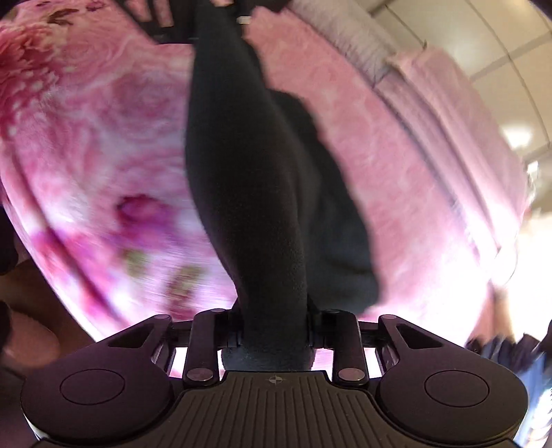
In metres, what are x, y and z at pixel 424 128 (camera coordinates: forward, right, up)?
(0.618, 0.450, 0.316)

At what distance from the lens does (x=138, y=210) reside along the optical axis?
0.194m

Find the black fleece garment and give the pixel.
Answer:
(248, 165)

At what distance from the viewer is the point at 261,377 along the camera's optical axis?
0.198 feet

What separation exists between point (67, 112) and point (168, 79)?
0.420 feet

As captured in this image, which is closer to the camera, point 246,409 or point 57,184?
point 246,409

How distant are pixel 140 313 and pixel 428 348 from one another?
7.16 inches

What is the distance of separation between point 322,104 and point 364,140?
0.379ft

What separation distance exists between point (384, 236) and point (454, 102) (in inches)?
21.45

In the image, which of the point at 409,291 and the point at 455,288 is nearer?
the point at 409,291

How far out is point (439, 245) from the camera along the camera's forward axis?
1.696 ft

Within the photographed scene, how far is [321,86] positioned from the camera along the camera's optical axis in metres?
0.472

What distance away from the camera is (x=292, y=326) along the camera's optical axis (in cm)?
9.9

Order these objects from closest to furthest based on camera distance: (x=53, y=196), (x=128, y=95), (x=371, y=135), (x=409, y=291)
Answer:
(x=53, y=196) → (x=128, y=95) → (x=409, y=291) → (x=371, y=135)

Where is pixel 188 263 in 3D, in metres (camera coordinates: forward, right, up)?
(0.204, -0.066, -0.022)

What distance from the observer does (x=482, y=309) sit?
2.163ft

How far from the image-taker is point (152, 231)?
19.6cm

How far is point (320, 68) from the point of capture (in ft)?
1.682
